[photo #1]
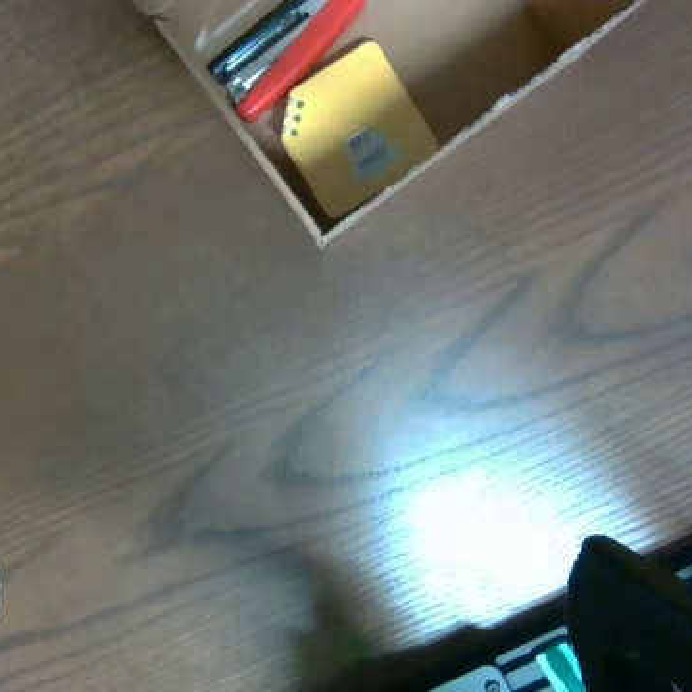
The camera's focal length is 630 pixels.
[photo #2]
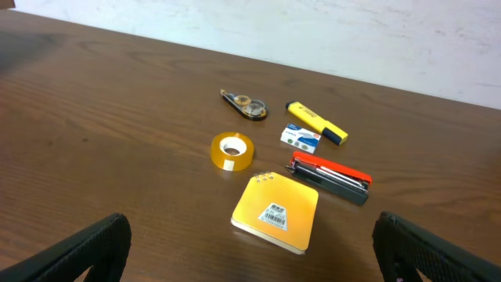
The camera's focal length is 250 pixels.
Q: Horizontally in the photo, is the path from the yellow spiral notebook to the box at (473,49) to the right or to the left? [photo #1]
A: Right.
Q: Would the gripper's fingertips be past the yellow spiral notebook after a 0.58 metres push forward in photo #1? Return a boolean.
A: True
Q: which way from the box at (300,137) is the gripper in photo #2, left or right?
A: Left.
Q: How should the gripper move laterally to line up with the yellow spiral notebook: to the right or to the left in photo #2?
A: Right.
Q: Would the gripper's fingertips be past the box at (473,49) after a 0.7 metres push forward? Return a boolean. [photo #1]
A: True
